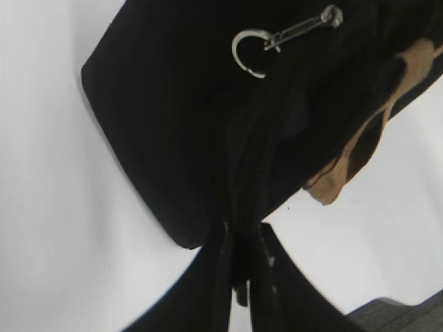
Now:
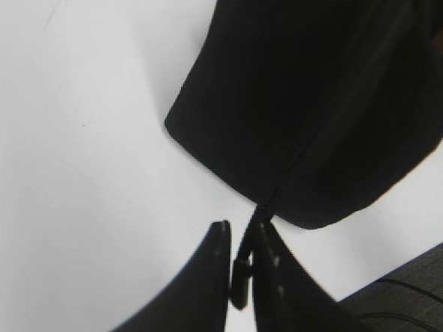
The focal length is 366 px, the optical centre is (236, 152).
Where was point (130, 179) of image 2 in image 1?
out of view
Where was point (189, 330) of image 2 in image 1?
on the gripper
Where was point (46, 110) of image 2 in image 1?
out of view
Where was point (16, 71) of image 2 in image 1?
out of view
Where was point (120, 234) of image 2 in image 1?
out of view
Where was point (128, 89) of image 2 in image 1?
out of view
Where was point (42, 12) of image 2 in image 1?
out of view
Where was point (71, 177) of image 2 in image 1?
out of view
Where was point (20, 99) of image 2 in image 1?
out of view
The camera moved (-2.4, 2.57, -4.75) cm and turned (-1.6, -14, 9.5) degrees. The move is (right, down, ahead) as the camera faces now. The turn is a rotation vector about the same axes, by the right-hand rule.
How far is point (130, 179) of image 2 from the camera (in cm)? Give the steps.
In image 1: out of view, so can't triangulate
Depth by eye ≈ 26.5 cm
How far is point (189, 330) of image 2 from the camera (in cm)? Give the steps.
In image 1: it moves with the camera, so can't triangulate
Depth by eye ≈ 6.3 cm
